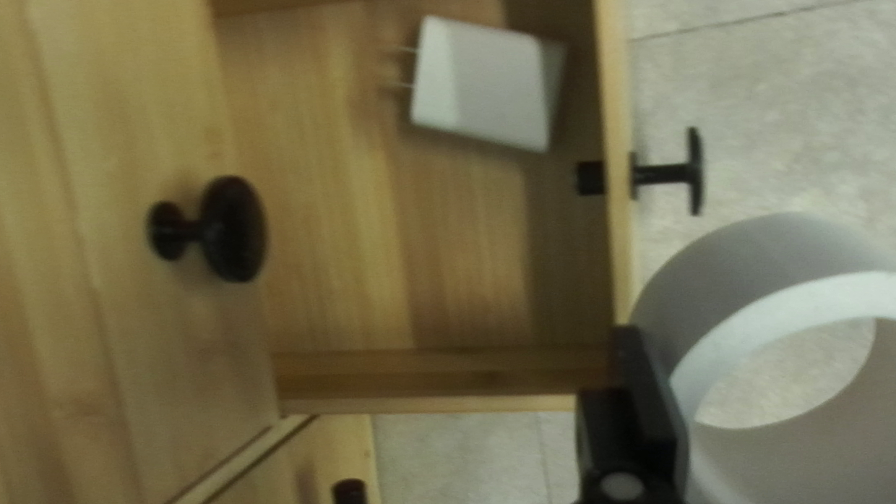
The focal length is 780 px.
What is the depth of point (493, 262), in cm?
32.0
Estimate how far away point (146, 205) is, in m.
0.22
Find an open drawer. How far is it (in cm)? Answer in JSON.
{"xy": [424, 250], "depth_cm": 32.4}
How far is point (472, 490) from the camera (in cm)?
37.4
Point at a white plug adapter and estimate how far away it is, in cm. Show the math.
Position in the image: (489, 85)
Edge pixels: (414, 71), (558, 97)
Apparent size = sqrt((558 - 414)^2 + (97 - 71)^2) = 146 px
Real size: about 5.2 cm
Depth = focal length * real size / apparent size = 780 * 5.2 / 146 = 27.8 cm
